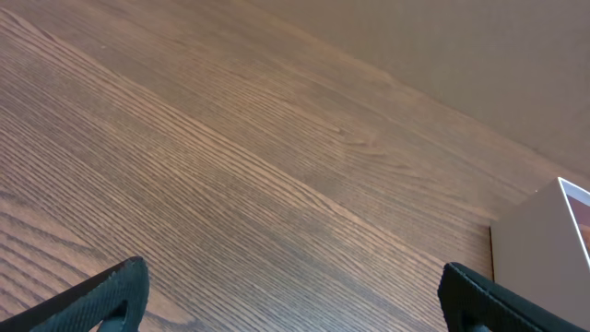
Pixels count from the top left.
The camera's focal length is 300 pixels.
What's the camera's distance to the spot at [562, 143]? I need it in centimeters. 51.9 cm
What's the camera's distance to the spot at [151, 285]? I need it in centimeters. 20.6 cm
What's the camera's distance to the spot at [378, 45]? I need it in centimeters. 55.7 cm
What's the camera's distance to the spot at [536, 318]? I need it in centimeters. 6.1 cm
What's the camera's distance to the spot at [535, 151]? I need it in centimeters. 54.4 cm
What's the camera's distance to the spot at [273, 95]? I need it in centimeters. 41.2 cm
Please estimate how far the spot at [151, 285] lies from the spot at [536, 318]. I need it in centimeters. 21.5 cm
